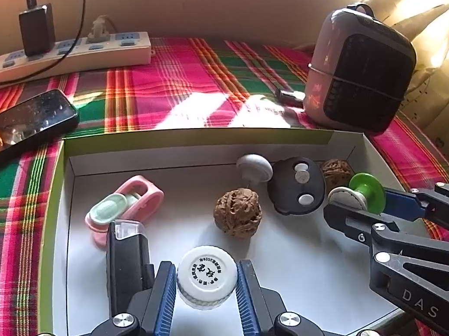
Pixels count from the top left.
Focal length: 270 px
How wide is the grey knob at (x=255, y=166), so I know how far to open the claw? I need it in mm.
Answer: Approx. 21 millimeters.
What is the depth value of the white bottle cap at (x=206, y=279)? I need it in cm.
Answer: Approx. 11.0 centimeters.
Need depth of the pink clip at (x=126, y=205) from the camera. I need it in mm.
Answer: Approx. 141 millimeters.
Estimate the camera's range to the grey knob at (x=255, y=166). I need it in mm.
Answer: Approx. 173 millimeters.
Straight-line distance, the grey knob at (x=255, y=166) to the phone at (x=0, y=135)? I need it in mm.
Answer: Approx. 215 millimeters.
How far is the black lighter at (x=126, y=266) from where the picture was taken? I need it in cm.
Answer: Approx. 11.6 centimeters.
